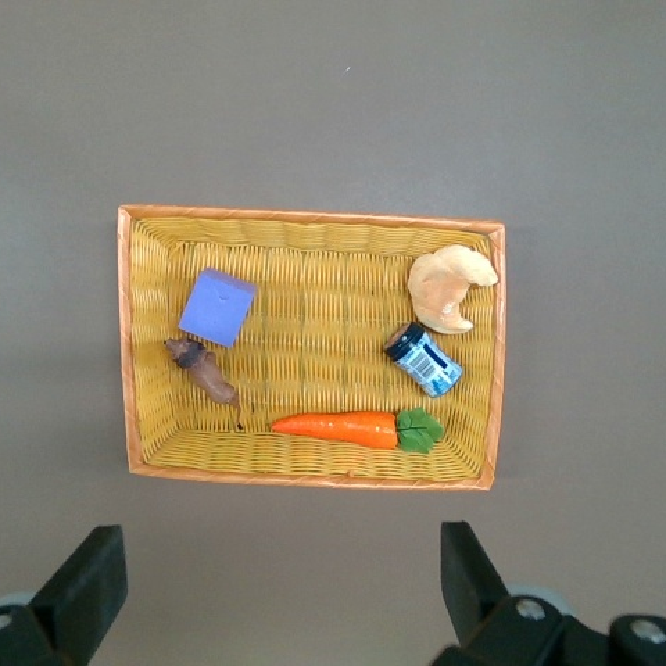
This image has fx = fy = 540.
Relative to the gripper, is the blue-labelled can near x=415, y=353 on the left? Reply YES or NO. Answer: NO
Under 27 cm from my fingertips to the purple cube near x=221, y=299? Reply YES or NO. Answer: NO
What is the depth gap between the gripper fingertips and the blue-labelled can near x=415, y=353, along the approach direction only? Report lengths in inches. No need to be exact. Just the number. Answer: 16
